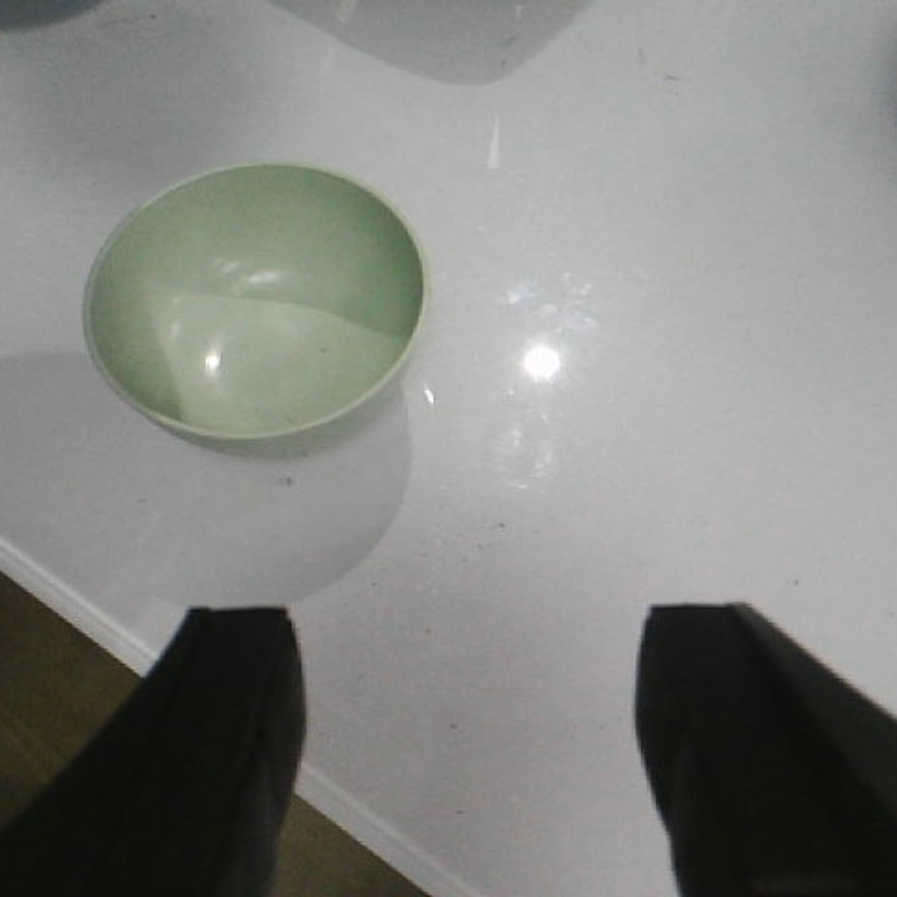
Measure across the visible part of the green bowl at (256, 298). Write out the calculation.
Actual span ≈ 13.1 cm
Opposite edges: (84, 316), (423, 290)
Span in the image = √((423 − 84)² + (316 − 290)²) = 340 px
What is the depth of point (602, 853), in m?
0.323
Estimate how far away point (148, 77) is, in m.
0.500
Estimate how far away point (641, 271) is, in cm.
44.3
